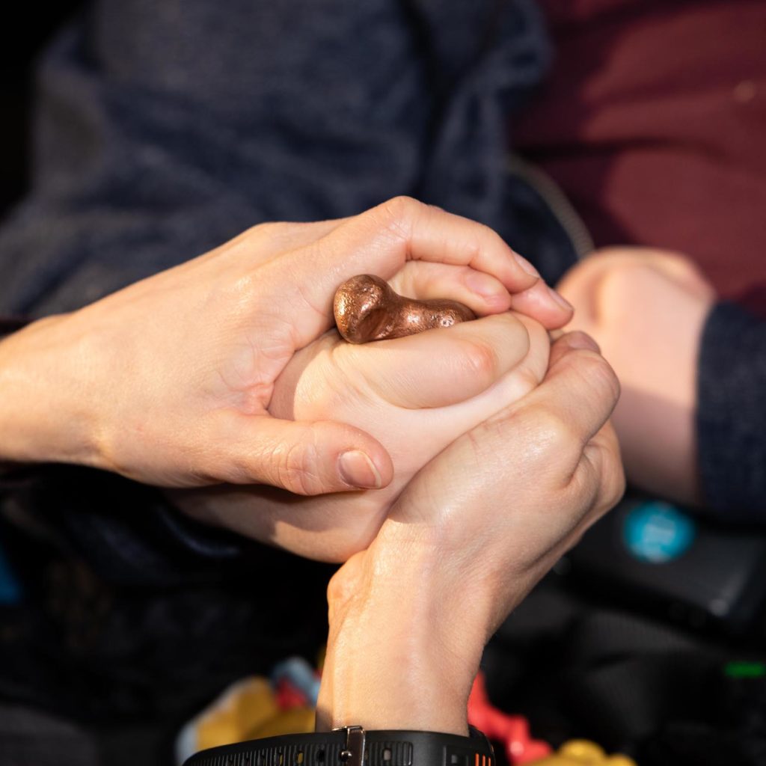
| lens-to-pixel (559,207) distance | 682 mm |
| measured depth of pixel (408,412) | 461 mm |
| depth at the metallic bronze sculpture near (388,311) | 455 mm |
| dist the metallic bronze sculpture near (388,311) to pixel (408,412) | 37 mm |
